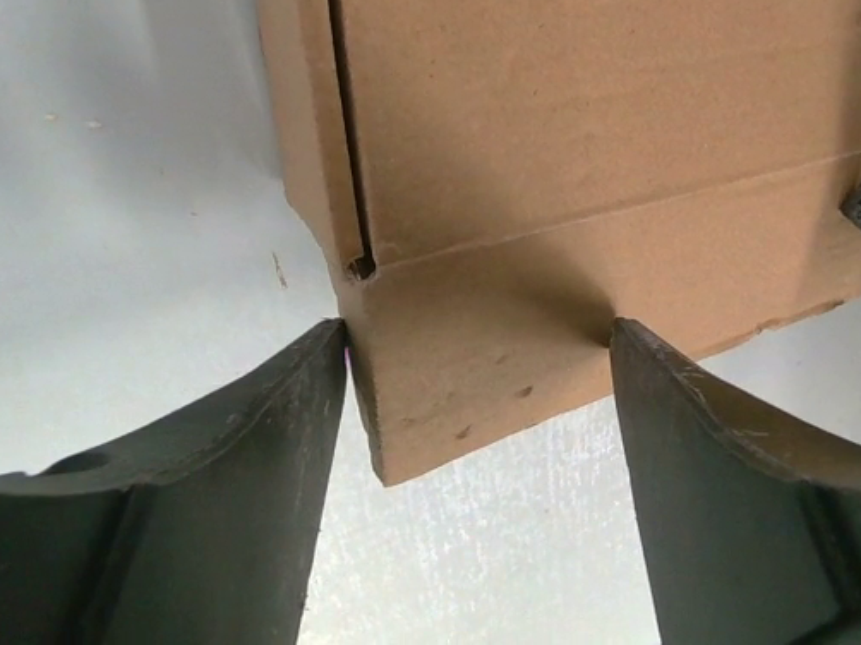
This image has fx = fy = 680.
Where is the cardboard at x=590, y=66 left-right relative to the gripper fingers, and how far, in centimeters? 1.9 centimeters right
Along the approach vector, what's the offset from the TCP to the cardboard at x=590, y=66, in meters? 0.015 meters
